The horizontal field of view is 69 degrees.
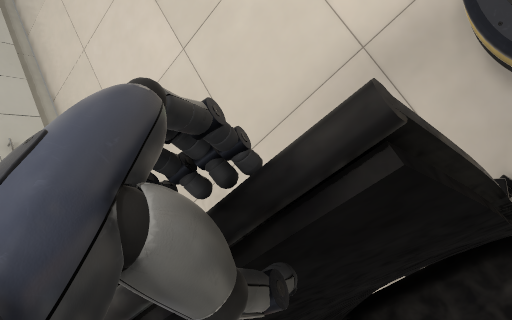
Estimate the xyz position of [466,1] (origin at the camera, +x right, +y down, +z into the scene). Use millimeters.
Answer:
(462, -348, 817)

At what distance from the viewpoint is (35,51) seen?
2557 millimetres

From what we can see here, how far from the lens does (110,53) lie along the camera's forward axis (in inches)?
80.37

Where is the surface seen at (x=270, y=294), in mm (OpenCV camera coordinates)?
(6, 53, 147)

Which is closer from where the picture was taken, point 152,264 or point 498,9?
point 152,264

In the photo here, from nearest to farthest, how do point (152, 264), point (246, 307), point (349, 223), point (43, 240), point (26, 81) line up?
point (43, 240), point (152, 264), point (246, 307), point (349, 223), point (26, 81)

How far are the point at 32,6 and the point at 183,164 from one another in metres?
3.00

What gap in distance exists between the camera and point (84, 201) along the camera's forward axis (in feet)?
0.28

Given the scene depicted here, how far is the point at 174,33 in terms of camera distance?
1.74 metres

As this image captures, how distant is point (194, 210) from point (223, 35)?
1558mm

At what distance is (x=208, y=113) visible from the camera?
0.17m

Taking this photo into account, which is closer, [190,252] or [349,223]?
[190,252]

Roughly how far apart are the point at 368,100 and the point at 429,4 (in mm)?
1154

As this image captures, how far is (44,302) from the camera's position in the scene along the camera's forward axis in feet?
0.23

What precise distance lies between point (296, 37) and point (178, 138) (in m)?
1.26

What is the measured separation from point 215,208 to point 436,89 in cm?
108.1

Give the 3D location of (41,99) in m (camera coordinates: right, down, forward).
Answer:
(-1.367, -0.386, 2.373)

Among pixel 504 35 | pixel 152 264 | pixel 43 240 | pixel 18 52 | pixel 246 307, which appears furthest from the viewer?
pixel 18 52

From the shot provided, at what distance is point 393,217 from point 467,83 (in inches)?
40.07

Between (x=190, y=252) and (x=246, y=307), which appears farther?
(x=246, y=307)

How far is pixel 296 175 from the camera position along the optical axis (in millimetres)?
157

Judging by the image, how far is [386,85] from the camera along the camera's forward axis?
1.17m

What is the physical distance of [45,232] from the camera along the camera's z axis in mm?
75
